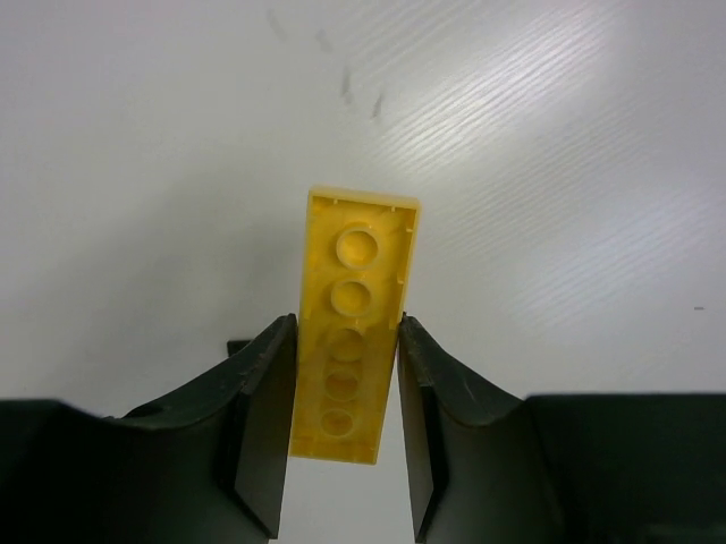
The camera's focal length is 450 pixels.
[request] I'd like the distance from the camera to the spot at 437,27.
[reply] 7.8 inches or so.
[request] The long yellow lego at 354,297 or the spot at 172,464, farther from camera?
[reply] It's the long yellow lego at 354,297.
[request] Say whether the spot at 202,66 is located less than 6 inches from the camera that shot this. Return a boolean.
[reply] false
